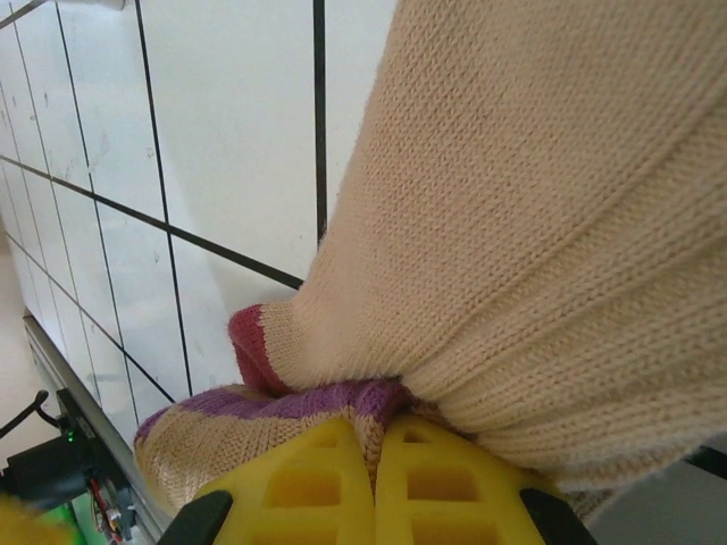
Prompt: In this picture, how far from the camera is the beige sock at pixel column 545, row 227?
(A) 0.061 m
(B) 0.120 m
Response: (A)

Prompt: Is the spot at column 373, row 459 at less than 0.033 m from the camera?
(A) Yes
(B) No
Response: (B)

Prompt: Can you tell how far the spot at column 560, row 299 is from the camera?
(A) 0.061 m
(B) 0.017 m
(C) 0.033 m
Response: (A)

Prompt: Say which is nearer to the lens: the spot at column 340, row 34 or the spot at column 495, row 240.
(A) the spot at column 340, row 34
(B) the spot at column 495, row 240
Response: (B)

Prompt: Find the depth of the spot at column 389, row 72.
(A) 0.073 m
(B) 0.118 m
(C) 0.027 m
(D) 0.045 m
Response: (A)

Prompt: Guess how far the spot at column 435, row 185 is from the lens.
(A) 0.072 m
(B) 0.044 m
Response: (A)

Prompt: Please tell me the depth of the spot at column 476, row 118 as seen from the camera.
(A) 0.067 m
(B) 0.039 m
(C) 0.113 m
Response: (A)

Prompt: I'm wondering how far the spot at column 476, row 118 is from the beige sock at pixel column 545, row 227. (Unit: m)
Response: 0.019 m

